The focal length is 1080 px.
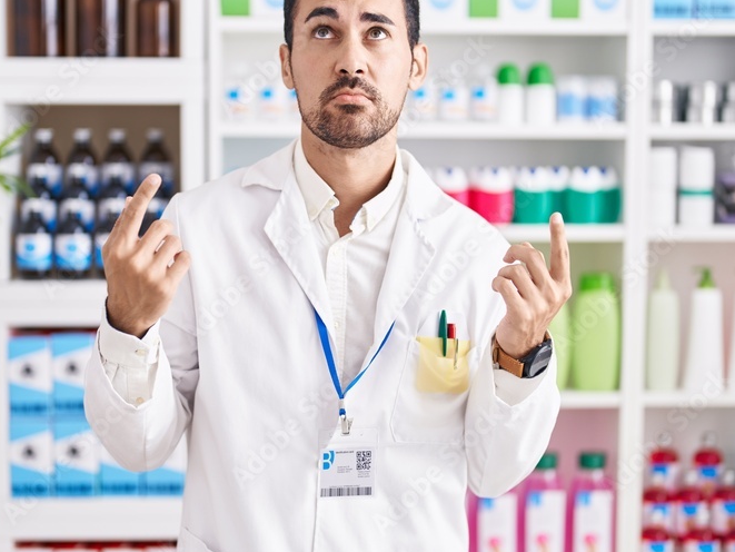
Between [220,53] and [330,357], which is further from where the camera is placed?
[220,53]

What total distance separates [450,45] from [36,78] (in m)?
1.17

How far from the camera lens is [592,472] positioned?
9.73 ft

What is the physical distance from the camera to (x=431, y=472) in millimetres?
1660

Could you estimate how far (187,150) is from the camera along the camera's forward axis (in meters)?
2.72

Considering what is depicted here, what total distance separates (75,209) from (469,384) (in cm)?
140

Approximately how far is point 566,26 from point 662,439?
1.25 metres

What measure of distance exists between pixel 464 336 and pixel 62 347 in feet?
4.52

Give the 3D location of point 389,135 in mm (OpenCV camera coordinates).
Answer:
(34, -218, 1683)

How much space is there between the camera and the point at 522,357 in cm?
151

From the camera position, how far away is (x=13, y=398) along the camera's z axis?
8.94 ft

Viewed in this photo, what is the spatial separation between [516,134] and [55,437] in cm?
144

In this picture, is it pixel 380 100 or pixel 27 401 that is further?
pixel 27 401

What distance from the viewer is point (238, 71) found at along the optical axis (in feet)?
9.44

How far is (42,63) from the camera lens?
2.67 meters

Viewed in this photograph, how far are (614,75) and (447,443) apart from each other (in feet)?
5.55

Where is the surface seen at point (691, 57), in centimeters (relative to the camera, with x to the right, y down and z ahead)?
(96, -65, 322)

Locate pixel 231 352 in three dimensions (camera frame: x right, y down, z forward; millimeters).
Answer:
(-207, 116, 1653)

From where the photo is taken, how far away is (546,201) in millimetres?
2938

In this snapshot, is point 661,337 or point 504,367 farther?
point 661,337

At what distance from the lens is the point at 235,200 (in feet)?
5.75
